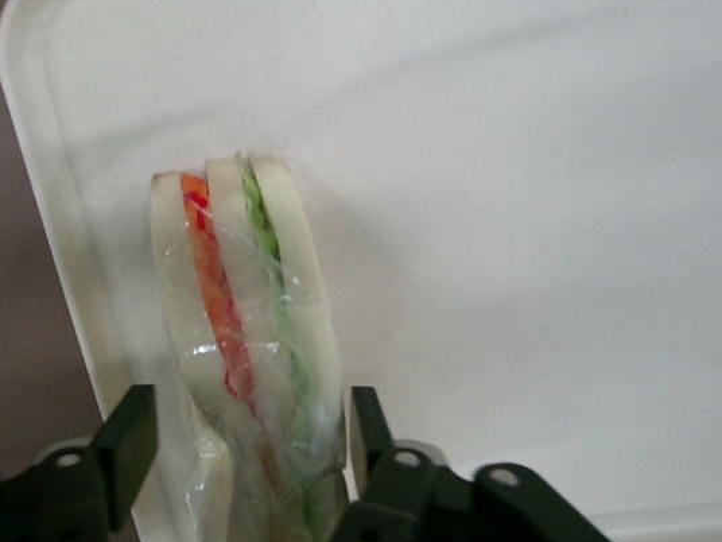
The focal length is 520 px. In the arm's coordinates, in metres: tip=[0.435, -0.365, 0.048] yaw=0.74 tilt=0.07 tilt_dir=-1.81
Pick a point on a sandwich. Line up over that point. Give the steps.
Sandwich: at (248, 355)
Where the gripper would land: (255, 407)
Gap right in the image ≈ 0.000 m
Gap up in the image ≈ 0.022 m
Image right, in the arm's axes = (cos(yaw), sin(yaw)) = (cos(0.74), sin(0.74)) = (0.738, 0.674)
Image up, in the arm's axes = (-sin(yaw), cos(yaw)) = (-0.674, 0.738)
Move = gap right × image right + gap up × image up = 0.000 × (0.738, 0.674) + 0.022 × (-0.674, 0.738) = (-0.015, 0.016) m
New position = tip + move = (0.435, -0.365) + (-0.015, 0.016) = (0.420, -0.349) m
Length of the move = √((-0.015)² + 0.016²) = 0.022 m
Lined up before the move (within 0.02 m)? 0.022 ≥ 0.02, so no
